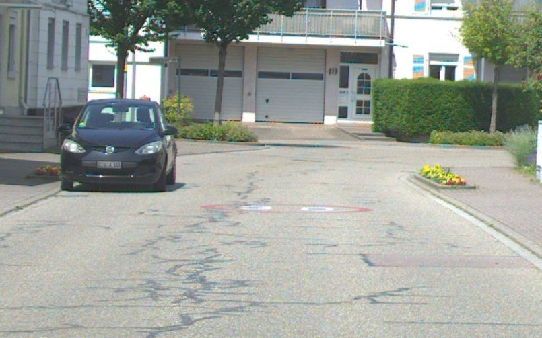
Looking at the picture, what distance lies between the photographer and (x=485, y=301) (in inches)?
685

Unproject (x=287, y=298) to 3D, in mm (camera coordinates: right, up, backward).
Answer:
(123, -979, -17656)

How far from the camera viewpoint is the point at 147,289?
18.2m

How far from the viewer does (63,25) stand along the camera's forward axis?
56.6 m

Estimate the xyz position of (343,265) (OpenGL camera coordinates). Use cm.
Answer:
(65, -86, -2081)

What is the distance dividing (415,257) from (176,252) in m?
2.32

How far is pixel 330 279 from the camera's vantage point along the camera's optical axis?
757 inches

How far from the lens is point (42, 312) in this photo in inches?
643

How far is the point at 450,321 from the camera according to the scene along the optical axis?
15.9 meters

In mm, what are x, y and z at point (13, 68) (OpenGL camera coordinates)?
(-5620, 2200, -50820)

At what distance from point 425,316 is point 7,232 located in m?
9.76

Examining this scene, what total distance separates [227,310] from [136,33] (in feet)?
168

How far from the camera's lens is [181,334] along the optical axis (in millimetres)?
14872

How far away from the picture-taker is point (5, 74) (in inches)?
1955

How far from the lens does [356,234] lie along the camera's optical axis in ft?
84.1
